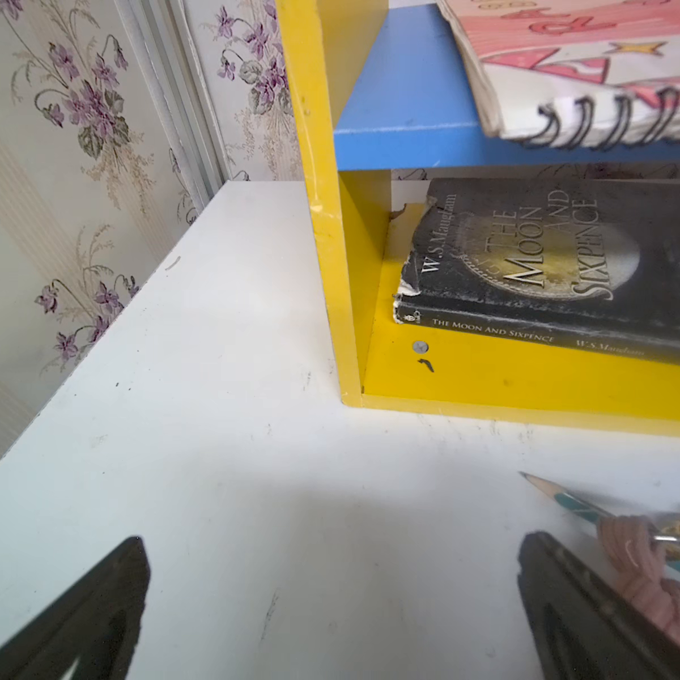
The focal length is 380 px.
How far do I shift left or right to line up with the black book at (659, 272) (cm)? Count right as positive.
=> +18.8
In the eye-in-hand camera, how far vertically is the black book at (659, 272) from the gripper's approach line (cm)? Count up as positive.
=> +1.8
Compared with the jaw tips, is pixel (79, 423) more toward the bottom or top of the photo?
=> top
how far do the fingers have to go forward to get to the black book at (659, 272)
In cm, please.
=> 15.1
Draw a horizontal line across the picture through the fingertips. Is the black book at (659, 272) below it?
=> no
